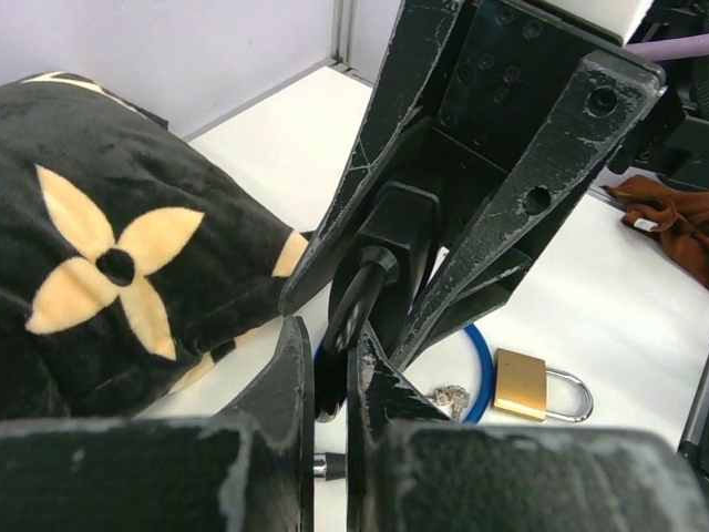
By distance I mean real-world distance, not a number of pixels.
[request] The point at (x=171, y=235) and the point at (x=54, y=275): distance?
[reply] approximately 9.1 cm
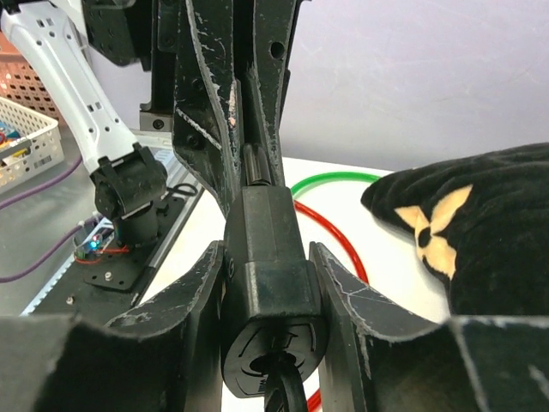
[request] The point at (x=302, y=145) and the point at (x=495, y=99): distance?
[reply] approximately 35.7 cm
